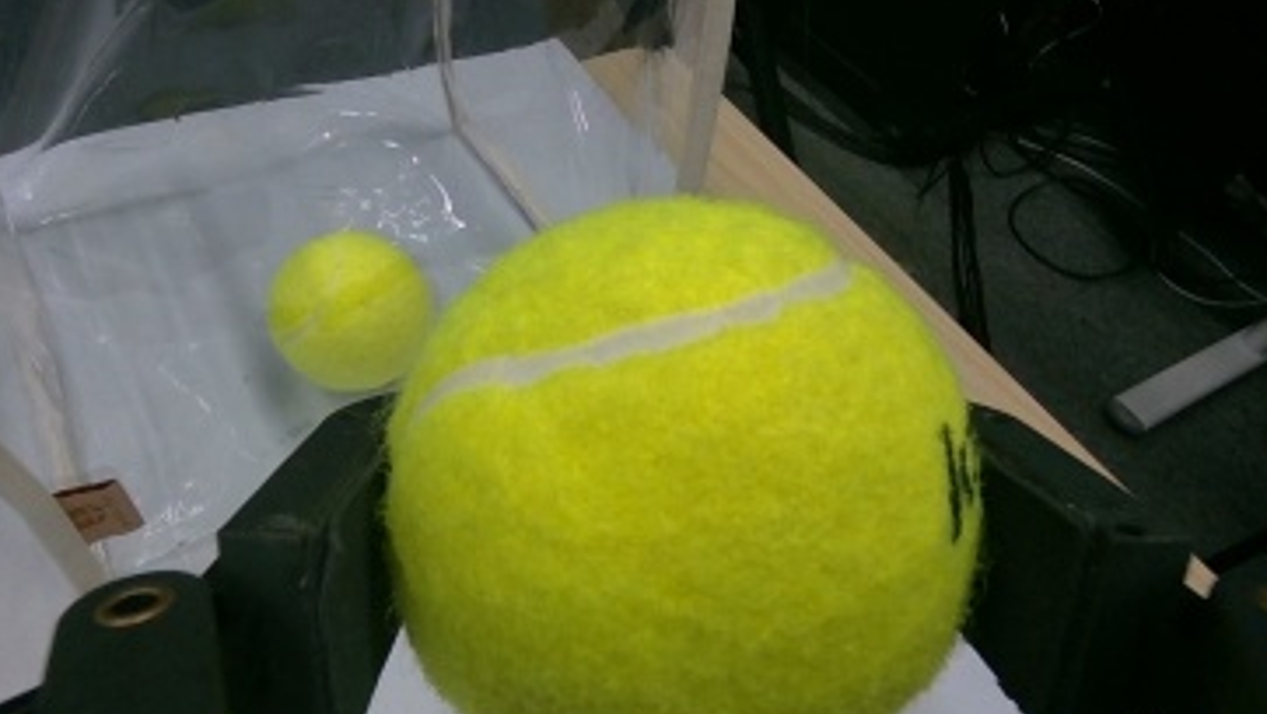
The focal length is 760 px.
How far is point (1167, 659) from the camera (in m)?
0.069
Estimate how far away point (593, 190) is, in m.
0.435
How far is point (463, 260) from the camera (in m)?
0.393
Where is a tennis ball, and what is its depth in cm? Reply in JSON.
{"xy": [687, 512], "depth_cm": 6.5}
